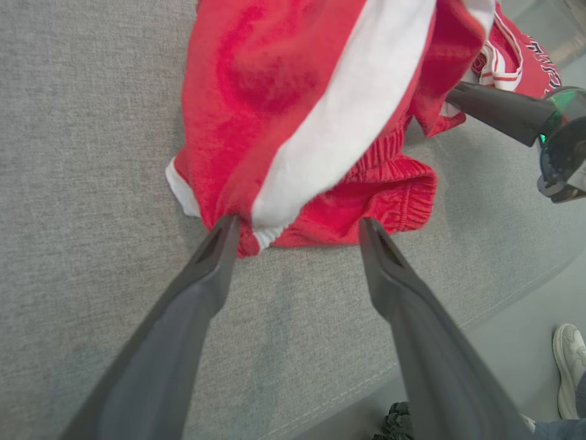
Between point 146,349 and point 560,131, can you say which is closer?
point 146,349

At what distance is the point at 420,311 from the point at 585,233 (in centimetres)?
47.4

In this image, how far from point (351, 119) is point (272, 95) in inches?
1.12

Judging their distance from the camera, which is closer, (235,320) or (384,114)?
(384,114)

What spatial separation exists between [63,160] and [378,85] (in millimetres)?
123

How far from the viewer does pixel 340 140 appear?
0.086m

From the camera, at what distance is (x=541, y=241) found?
12.61 inches

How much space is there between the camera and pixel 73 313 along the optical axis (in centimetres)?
10.8

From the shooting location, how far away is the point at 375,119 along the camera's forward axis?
86 mm

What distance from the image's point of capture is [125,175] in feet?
0.411

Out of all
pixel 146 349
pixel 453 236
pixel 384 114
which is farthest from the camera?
pixel 453 236

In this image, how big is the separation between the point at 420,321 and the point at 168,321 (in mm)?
58

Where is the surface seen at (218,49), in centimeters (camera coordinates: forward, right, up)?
(9.8, -2.5, 5.8)

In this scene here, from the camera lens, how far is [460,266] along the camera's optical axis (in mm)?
238

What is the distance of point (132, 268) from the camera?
121mm

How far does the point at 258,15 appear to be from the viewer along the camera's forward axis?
99 millimetres

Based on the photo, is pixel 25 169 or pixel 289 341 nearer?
pixel 25 169

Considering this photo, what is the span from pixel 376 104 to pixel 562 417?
100.8cm

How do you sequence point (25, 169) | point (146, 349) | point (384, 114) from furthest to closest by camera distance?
point (25, 169) > point (384, 114) > point (146, 349)

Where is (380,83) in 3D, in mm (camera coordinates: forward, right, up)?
(85, 26, 40)

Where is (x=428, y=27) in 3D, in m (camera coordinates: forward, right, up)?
(0.092, 0.044, 0.061)

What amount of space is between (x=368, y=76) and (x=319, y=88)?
14mm

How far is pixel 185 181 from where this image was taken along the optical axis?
13.2cm
